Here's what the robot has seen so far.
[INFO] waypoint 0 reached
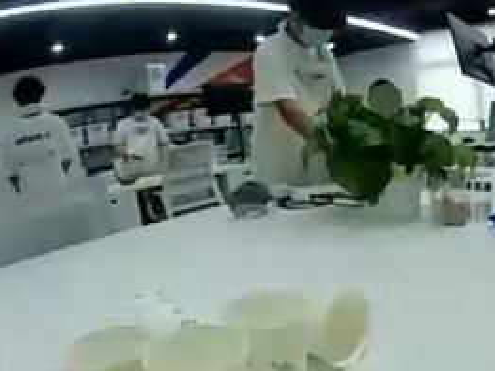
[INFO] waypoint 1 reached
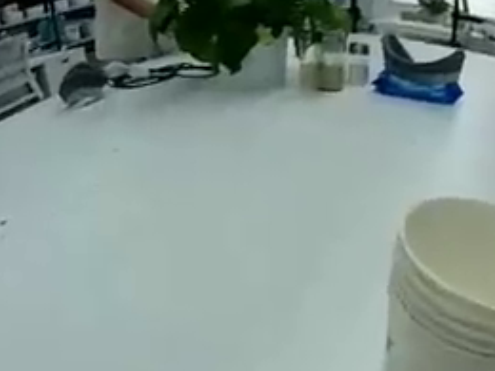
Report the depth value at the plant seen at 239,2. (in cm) 66 cm
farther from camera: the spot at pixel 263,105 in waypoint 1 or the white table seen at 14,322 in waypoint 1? the spot at pixel 263,105 in waypoint 1
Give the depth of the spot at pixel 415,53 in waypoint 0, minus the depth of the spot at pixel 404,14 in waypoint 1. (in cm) 175 cm
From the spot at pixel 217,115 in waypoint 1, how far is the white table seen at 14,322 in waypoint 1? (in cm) 48 cm
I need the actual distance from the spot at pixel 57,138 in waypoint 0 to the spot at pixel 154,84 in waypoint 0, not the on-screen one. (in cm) 370 cm
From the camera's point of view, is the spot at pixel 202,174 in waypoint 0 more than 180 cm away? yes
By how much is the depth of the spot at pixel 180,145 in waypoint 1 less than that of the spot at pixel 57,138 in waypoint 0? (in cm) 180 cm
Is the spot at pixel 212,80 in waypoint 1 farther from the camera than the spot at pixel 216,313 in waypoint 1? yes
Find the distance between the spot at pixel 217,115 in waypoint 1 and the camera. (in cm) 67 cm
